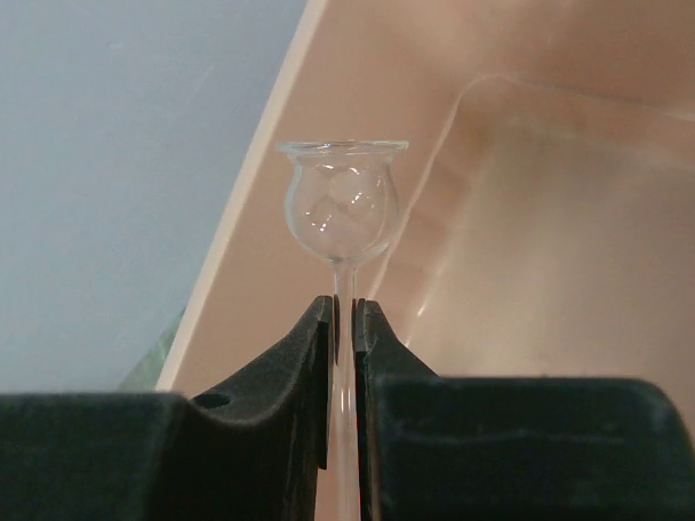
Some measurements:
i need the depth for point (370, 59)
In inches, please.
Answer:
8.6 inches
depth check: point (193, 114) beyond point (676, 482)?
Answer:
yes
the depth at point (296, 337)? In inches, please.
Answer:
4.5 inches
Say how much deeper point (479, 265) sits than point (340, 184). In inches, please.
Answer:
5.7 inches
